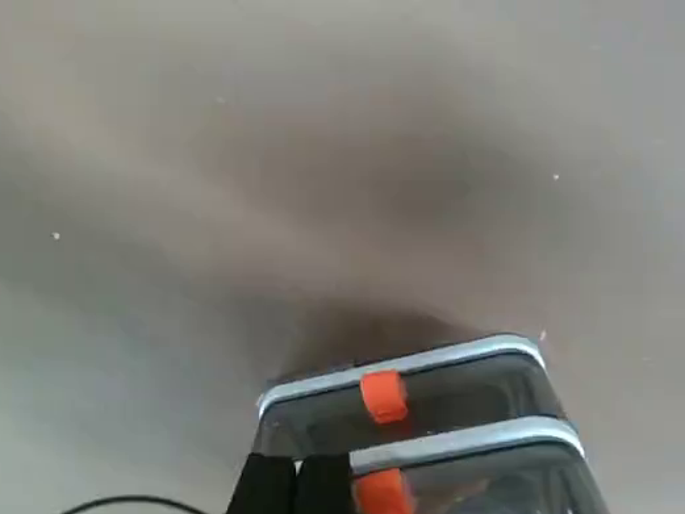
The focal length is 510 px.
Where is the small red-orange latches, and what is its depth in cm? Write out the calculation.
Position in the image: (381, 396)
Edges: (378, 372), (389, 422)
Apparent span = sqrt((389 - 378)^2 + (422 - 372)^2) = 51 px
Physical span: about 2.0 cm
Distance from the camera = focal length * physical span / apparent span = 510 * 2.0 / 51 = 20.0 cm
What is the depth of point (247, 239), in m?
0.197
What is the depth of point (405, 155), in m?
0.176
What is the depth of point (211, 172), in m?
0.183
